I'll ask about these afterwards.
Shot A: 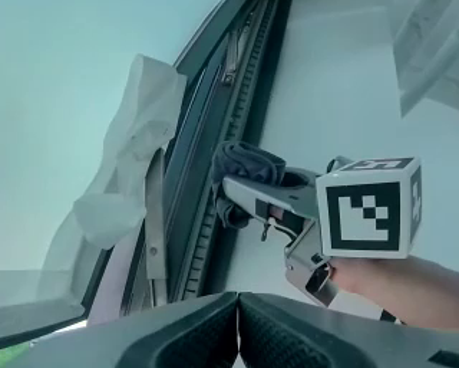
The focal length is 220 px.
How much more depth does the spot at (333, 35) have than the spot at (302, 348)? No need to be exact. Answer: 14 inches
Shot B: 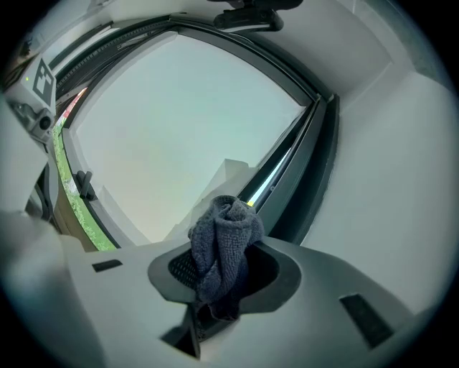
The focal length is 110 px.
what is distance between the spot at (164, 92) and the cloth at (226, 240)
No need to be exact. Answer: 17 inches
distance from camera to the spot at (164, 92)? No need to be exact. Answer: 10 inches
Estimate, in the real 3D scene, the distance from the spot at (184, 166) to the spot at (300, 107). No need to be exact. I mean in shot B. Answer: 18 inches
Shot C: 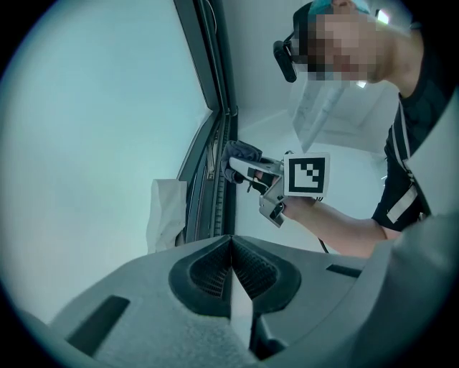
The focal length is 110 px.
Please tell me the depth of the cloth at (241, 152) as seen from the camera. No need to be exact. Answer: 9 inches
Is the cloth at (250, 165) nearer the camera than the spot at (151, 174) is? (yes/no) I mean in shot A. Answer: yes
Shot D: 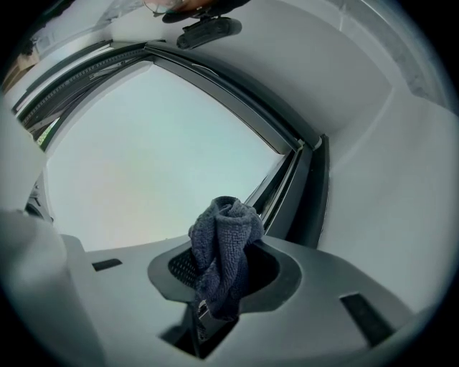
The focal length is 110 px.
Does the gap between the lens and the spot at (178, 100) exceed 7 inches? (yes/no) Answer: yes
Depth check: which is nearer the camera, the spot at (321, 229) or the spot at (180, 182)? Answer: the spot at (321, 229)
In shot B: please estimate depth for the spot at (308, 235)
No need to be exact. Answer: 4 inches
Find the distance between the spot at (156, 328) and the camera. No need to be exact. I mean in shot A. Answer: 3 inches
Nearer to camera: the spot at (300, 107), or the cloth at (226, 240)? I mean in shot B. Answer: the cloth at (226, 240)
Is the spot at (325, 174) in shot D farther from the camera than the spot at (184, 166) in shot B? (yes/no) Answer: no
